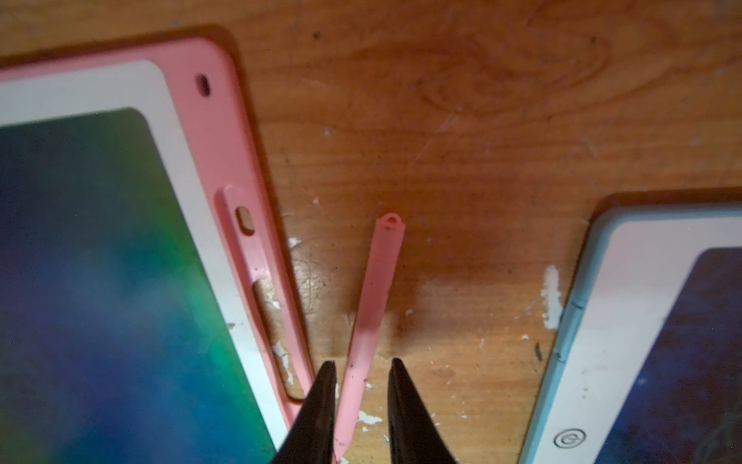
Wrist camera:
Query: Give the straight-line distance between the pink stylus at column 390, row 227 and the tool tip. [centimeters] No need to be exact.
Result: 5 centimeters
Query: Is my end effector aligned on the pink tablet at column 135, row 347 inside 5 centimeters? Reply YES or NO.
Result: NO
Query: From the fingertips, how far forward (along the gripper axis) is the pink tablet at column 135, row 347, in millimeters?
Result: 7 millimeters
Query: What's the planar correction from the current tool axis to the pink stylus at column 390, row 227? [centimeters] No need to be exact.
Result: right 1 centimeter, up 5 centimeters
